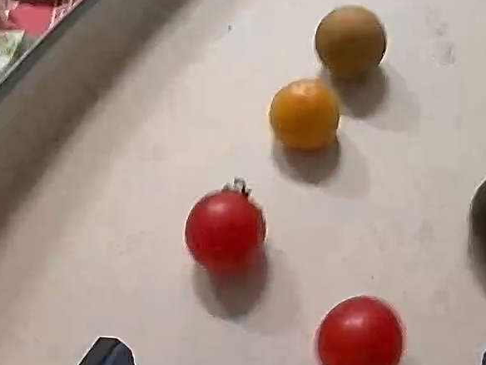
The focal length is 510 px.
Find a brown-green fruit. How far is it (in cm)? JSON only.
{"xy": [349, 41], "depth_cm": 16.6}
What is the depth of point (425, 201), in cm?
16.0
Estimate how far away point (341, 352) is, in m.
0.117
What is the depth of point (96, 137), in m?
0.169
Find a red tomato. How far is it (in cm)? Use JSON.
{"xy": [360, 338], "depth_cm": 11.6}
